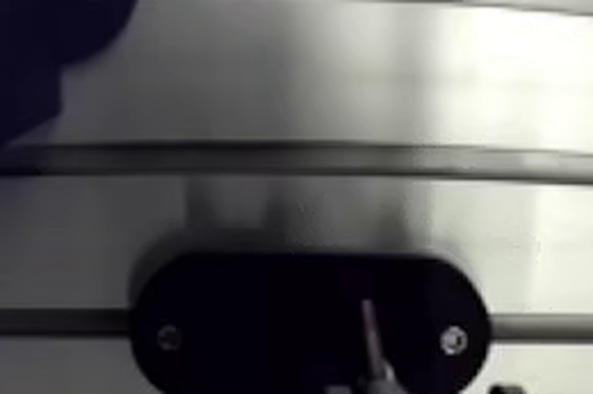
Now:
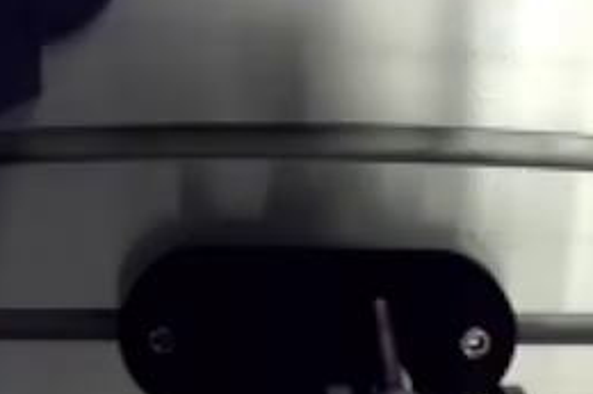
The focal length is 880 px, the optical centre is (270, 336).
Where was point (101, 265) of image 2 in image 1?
[112, 269]
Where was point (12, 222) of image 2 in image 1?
[30, 229]
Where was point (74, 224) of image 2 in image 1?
[87, 231]
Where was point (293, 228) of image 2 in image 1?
[287, 236]
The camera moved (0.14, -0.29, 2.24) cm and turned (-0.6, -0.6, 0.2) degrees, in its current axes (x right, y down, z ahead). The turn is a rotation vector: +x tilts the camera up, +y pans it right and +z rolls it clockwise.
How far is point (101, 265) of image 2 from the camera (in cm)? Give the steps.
Same point in image 1: (112, 269)
Lens distortion: small
Corrected for the turn = (112, 269) rotated by (0.6, 0.6, -0.2) degrees = (121, 260)
Parallax in x = 121 - 101 = 20 px
Pixels from centre = 121 - 270 = -149 px
Depth = (focal length * move right - pixels from centre * move ahead) / parallax = (880 * 0.14 - (-149) * 2.24) / 20 = (123.2 - (-333.76)) / 20 = 456.96 / 20 = 22.8 cm
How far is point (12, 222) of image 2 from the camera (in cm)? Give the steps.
Same point in image 1: (30, 229)
Lens distortion: too large to triangulate
Estimated depth: about 22.5 cm
